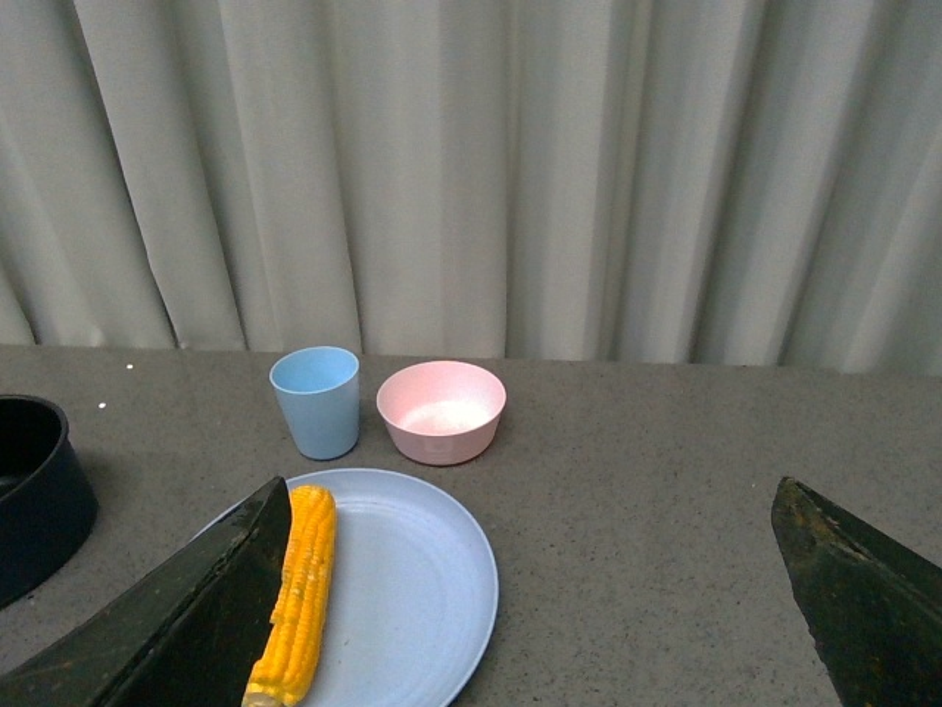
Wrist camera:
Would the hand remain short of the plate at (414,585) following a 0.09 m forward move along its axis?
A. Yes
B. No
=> A.
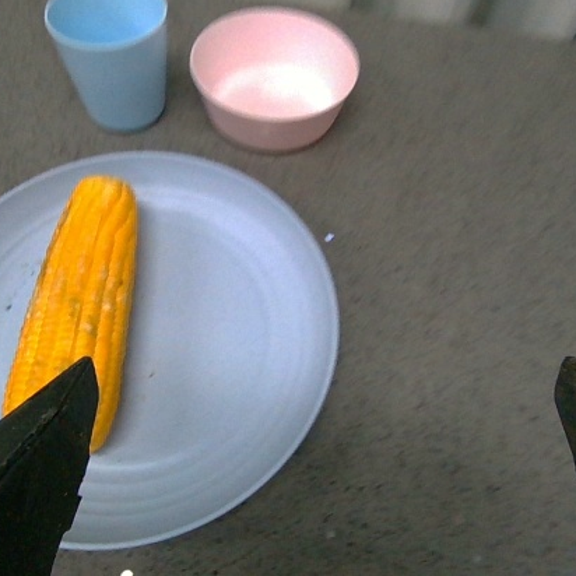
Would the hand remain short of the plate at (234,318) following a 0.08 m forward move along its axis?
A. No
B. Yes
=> B.
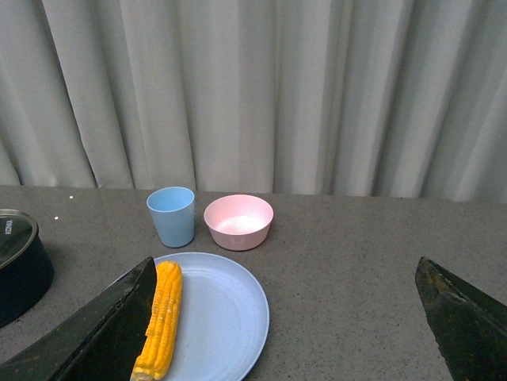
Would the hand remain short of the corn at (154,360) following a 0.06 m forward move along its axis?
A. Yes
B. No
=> A.
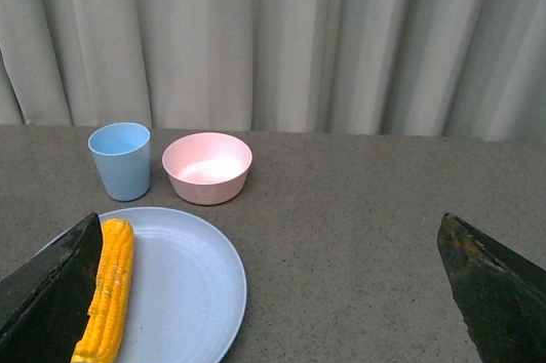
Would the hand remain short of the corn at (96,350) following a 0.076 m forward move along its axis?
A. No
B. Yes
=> B.
